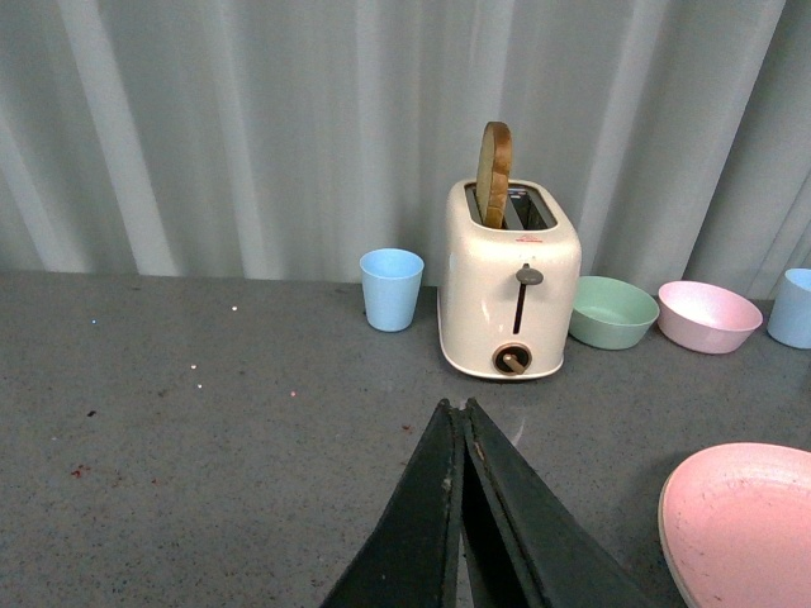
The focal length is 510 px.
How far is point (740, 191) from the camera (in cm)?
64.2
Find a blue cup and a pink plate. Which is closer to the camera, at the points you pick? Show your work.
Blue cup: at (395, 300), depth ≈ 59.8 cm
Pink plate: at (736, 500), depth ≈ 41.6 cm
Comparison: 41.6 < 59.8
Answer: pink plate
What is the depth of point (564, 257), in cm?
47.5
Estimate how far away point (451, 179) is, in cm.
67.0
